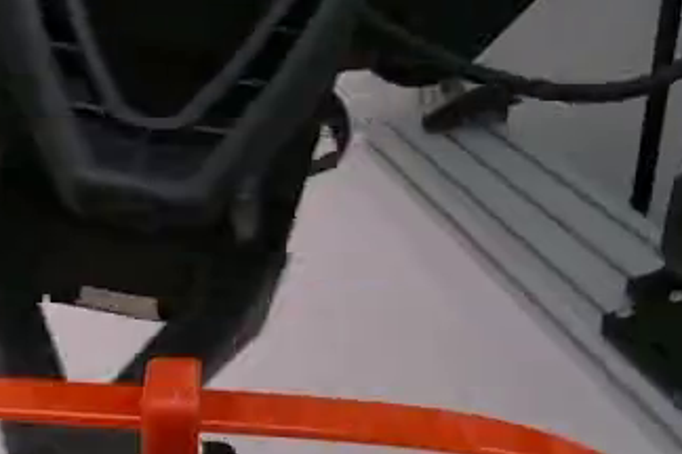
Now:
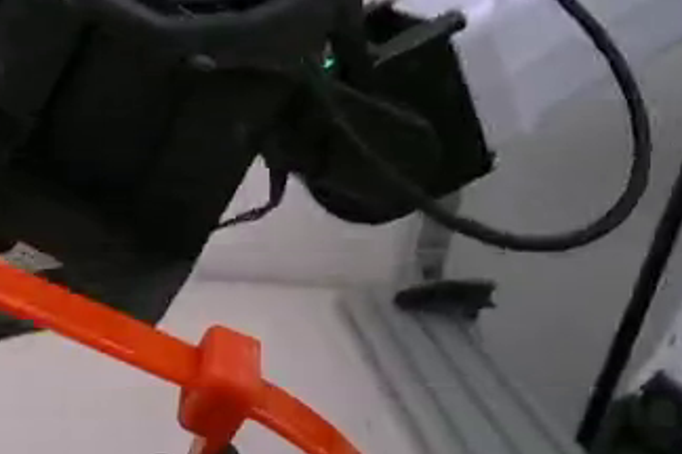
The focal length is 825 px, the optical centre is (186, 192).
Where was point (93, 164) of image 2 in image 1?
moved
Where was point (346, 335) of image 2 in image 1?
[385, 174]
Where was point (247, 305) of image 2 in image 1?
hidden
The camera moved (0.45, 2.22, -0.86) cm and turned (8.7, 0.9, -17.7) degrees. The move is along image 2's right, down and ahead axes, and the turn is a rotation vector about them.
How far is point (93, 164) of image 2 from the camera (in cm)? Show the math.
Match in image 1: it moved, so can't triangulate
Depth by eye: about 19.3 cm
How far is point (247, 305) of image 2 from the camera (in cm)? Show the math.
Match in image 1: hidden, so can't triangulate
Depth by eye: about 92.2 cm
